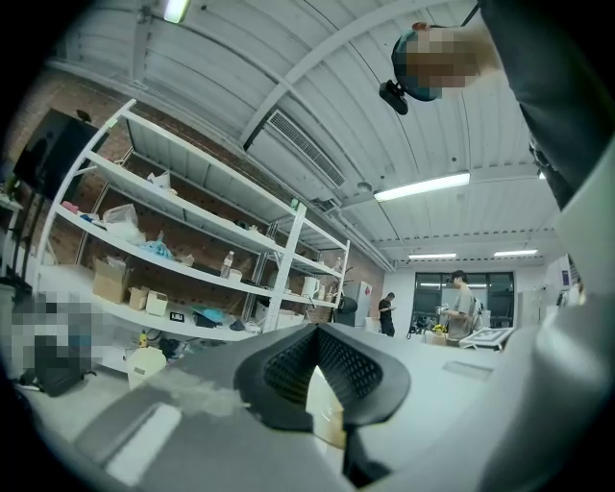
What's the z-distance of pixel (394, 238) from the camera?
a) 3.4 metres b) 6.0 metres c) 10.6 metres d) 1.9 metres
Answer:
a) 3.4 metres
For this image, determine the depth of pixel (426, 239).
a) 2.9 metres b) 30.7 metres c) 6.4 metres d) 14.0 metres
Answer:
a) 2.9 metres
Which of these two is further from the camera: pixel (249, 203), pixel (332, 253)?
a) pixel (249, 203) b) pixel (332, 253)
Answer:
b) pixel (332, 253)
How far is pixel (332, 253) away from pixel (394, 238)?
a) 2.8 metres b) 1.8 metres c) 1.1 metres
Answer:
b) 1.8 metres
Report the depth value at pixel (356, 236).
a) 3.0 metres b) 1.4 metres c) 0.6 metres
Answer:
a) 3.0 metres
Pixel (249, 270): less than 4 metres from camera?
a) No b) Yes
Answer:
b) Yes
